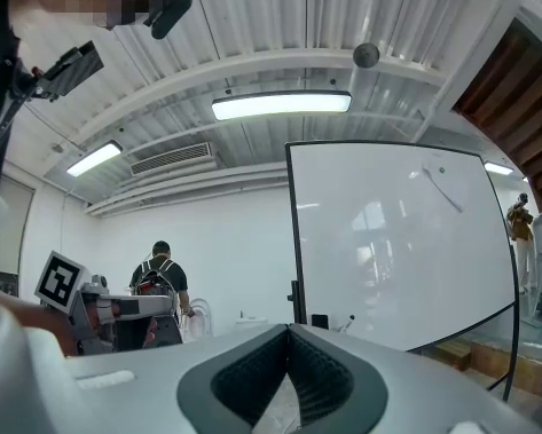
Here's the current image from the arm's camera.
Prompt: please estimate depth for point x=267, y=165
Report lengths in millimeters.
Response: ~2237 mm.

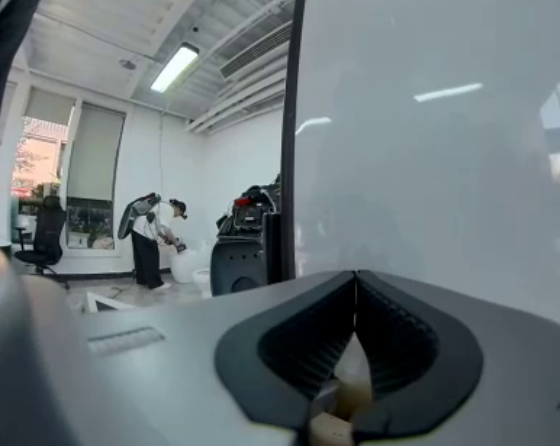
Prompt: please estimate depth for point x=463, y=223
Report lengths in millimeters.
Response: ~126 mm.

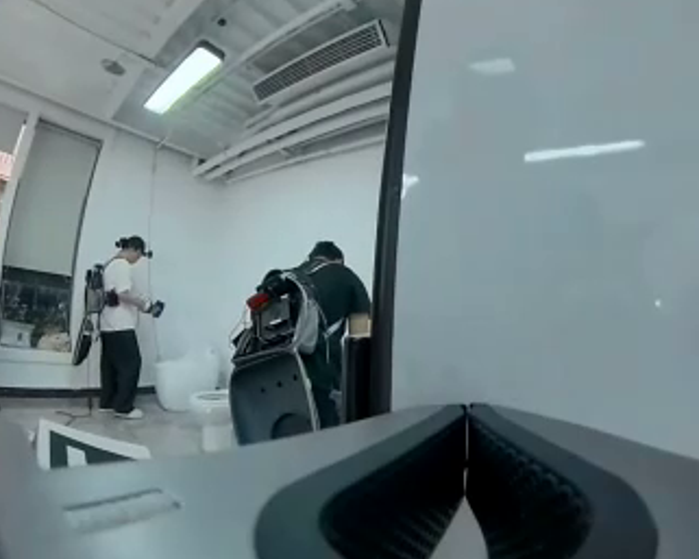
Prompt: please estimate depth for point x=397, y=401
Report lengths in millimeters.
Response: ~236 mm.

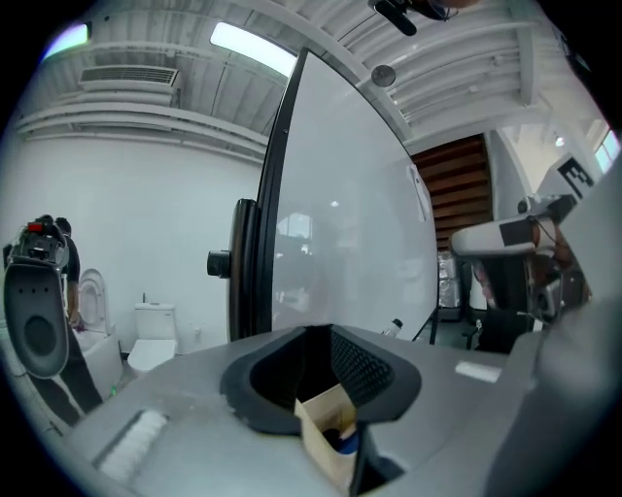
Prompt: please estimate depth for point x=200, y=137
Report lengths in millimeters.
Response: ~1265 mm.

